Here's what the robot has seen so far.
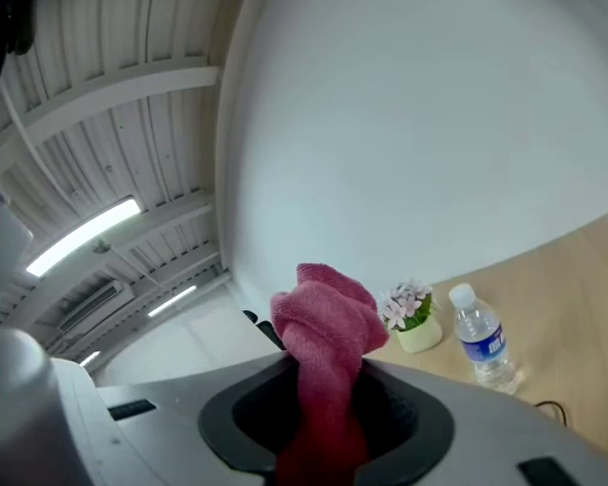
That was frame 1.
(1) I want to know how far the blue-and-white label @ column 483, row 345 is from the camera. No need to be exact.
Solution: 140 millimeters.
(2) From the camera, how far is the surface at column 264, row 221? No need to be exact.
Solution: 1717 millimeters.
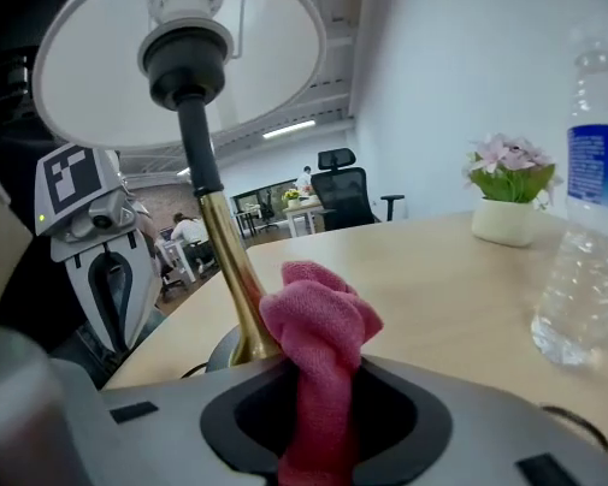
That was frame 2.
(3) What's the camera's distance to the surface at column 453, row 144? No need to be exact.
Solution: 766 millimeters.
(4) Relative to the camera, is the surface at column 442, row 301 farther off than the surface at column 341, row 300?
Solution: Yes.
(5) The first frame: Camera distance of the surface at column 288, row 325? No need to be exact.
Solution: 93 millimeters.
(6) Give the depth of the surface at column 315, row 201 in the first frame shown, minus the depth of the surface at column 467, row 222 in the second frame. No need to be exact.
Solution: 653 millimeters.
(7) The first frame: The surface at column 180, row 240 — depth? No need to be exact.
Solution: 3063 millimeters.
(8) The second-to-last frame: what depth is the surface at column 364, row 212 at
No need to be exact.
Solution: 859 millimeters.
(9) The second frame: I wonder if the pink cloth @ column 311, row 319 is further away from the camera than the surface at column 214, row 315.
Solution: No.
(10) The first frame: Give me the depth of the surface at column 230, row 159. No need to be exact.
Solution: 1811 millimeters.
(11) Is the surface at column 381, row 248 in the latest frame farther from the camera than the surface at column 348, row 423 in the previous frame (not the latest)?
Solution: Yes.
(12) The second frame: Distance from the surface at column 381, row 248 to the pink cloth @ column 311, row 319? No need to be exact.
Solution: 377 millimeters.
